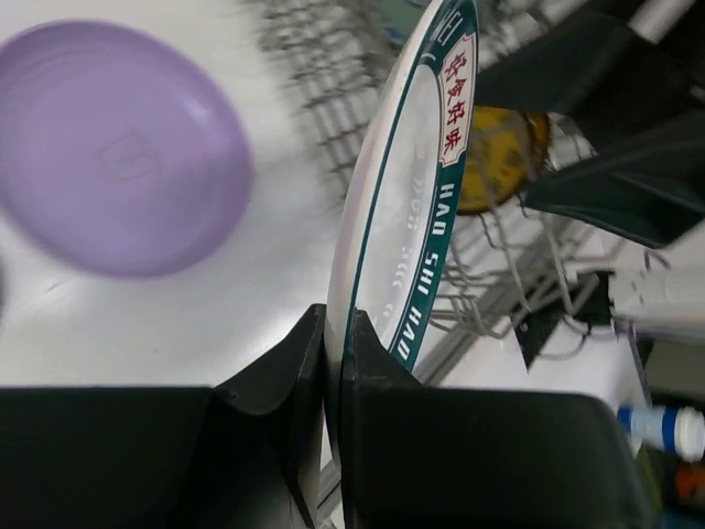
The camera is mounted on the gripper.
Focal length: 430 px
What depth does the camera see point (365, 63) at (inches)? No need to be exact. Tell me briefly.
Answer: Point (365, 63) is at a depth of 20 in.
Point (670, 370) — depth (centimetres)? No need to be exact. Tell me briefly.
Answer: The range from the camera to point (670, 370) is 272 cm.
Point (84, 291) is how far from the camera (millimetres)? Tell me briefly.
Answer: The z-distance from the camera to point (84, 291) is 334 mm.
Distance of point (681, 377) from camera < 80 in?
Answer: No.
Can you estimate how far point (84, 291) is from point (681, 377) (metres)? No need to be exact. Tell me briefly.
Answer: Between point (681, 377) and point (84, 291), the distance is 3.29 m.
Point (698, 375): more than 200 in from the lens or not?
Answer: No.
